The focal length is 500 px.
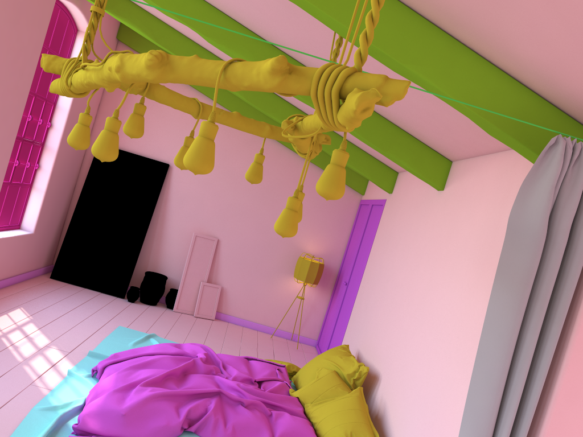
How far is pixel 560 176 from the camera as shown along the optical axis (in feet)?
7.99

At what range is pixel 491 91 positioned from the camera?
8.70 ft

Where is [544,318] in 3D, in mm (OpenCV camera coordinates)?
(1217, 453, 2433)

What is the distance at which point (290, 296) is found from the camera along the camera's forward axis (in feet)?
27.5

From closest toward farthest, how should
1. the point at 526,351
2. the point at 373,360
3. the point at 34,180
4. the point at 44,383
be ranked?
the point at 526,351
the point at 44,383
the point at 373,360
the point at 34,180

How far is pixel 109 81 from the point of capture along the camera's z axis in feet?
6.60

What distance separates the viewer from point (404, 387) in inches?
166

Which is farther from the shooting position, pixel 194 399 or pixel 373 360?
pixel 373 360

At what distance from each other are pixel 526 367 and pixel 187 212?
650 cm

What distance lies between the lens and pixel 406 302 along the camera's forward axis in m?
4.80

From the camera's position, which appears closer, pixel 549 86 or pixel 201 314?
pixel 549 86

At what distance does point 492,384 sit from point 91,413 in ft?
9.33

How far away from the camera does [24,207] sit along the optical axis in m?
7.02

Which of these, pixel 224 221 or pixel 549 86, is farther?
pixel 224 221

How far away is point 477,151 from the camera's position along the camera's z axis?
4.05 m

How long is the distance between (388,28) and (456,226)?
2046mm

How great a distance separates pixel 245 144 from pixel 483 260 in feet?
17.6

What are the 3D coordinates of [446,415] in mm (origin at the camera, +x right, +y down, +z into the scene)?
(1035, 1282, 3380)

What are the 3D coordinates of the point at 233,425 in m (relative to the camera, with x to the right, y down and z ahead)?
(-0.45, 1.56, 3.90)

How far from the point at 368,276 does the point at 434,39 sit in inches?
164

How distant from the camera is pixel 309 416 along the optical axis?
4483 mm

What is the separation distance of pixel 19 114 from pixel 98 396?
3.44m

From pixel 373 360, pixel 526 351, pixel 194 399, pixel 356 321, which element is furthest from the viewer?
pixel 356 321
